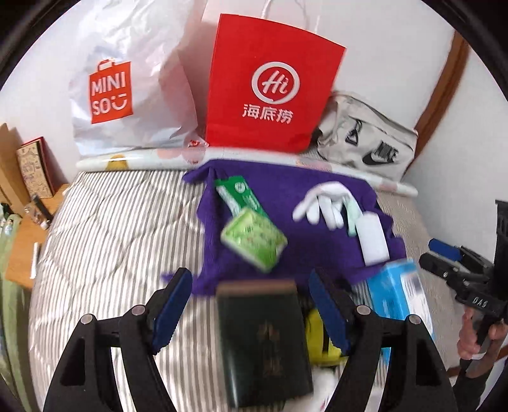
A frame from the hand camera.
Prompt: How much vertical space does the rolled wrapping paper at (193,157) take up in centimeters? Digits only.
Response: 4.0

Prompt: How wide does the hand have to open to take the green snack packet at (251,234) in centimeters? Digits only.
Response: 7.3

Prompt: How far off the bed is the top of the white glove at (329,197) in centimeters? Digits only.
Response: 5.9

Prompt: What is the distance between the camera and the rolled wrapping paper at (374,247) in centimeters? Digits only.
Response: 26.2

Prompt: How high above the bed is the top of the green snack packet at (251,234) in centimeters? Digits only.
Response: 4.2

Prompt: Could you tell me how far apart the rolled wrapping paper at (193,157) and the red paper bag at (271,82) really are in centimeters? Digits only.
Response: 19.0

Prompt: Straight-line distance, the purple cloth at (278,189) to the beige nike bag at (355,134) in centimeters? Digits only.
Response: 23.7

